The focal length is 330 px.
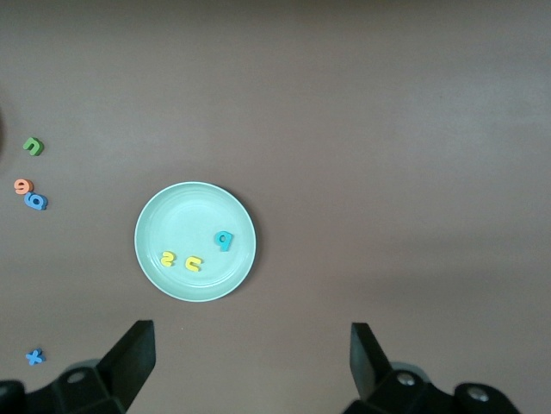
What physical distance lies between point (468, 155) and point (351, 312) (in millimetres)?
322

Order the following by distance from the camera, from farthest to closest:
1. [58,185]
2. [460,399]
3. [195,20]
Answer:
[58,185], [195,20], [460,399]

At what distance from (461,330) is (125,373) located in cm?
59.8

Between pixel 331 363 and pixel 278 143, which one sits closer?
pixel 278 143

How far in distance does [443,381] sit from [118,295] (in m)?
0.588

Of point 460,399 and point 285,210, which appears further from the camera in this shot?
point 285,210

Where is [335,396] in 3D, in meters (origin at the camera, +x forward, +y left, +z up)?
(0.585, -0.102, -0.332)

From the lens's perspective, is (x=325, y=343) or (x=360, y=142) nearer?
(x=360, y=142)

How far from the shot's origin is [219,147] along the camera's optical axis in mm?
547

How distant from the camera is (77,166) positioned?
0.558 meters

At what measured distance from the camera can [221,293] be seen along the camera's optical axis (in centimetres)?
54.9

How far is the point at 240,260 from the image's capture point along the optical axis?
55.3cm

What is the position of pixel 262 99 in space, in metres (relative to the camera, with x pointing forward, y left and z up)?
(0.537, 0.025, 0.175)

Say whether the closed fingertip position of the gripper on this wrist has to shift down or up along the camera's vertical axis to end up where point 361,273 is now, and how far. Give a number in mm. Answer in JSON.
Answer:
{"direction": "down", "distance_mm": 50}

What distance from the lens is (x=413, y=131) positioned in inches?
21.06

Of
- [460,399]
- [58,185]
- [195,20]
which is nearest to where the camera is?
[460,399]

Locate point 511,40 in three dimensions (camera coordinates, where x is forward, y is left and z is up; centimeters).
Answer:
(51.7, -36.6, 26.2)

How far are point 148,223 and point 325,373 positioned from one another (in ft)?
1.306

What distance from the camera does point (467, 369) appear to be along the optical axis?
22.52 inches

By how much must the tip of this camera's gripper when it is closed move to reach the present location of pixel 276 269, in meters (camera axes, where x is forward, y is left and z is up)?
(0.401, -0.009, -0.044)

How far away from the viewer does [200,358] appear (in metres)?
0.586

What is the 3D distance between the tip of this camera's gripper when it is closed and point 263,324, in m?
0.436

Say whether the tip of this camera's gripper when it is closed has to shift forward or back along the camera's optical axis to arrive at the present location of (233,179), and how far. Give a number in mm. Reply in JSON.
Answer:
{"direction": "forward", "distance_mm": 388}

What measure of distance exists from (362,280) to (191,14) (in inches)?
20.29

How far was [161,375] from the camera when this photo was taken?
1.942 ft

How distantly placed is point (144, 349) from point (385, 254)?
1.575 feet

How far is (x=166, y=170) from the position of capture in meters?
0.554
